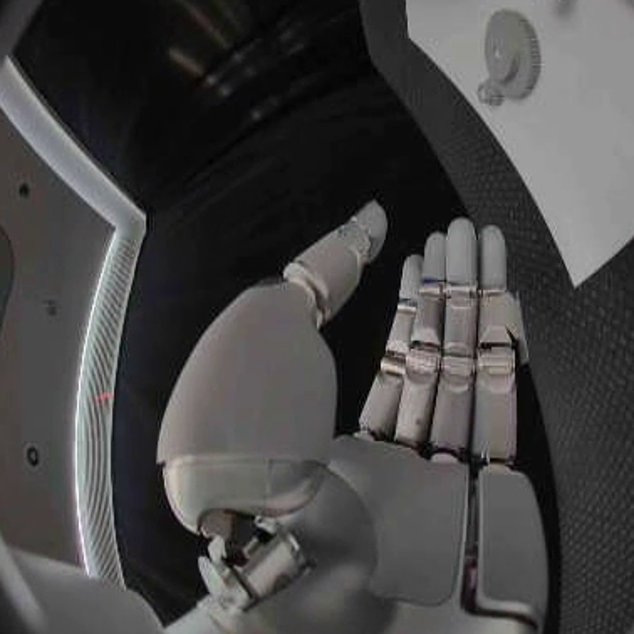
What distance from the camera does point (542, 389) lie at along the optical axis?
18.0 cm

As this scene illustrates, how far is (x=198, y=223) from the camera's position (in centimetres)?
129.2

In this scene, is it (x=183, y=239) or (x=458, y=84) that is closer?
(x=458, y=84)

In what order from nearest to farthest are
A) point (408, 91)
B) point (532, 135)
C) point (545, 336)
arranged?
point (532, 135) < point (545, 336) < point (408, 91)

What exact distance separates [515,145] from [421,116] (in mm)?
280

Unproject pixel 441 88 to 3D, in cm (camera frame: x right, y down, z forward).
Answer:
(17.2, -26.9, 22.8)

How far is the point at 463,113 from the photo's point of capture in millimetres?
204

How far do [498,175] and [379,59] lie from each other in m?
0.486

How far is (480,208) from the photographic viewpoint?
25.1 cm

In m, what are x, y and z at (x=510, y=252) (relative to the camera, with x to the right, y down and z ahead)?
(0.233, -0.063, 0.204)

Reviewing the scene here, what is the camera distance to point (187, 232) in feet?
4.336

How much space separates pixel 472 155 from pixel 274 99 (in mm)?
1343

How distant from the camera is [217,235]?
1.167 metres

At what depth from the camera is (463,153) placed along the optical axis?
0.245 meters

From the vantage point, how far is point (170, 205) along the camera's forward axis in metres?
1.566

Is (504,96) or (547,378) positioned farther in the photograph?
(547,378)

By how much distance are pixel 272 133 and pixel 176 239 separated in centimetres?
83.5

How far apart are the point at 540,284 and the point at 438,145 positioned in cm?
27.4

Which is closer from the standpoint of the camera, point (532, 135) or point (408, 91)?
point (532, 135)

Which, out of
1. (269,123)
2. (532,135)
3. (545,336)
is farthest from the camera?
(269,123)

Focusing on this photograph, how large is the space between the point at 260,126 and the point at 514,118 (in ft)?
5.073

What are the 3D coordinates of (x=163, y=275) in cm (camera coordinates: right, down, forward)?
(-100.2, -20.2, 129.1)

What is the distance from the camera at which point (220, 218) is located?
120.3cm
